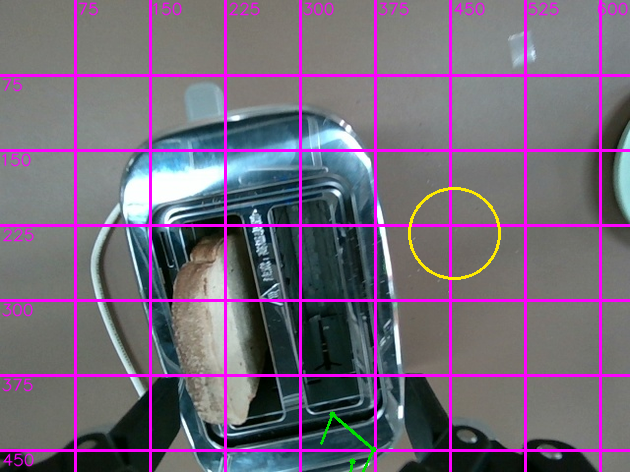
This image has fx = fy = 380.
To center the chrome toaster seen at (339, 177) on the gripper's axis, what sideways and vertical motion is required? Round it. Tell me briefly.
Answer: 2 centimeters right and 9 centimeters up.
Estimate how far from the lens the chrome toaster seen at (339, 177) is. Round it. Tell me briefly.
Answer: Somewhere near 22 centimeters.
